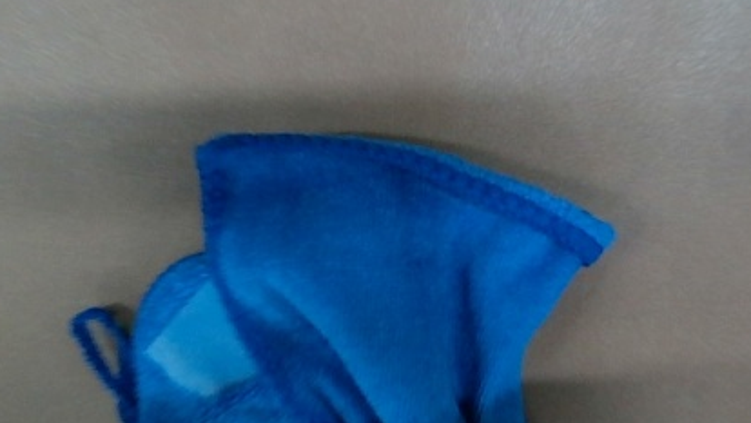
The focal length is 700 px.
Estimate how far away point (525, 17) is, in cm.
16.4
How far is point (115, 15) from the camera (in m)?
0.167
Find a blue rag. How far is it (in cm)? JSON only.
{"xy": [332, 356], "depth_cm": 15.7}
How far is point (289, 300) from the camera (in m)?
0.154
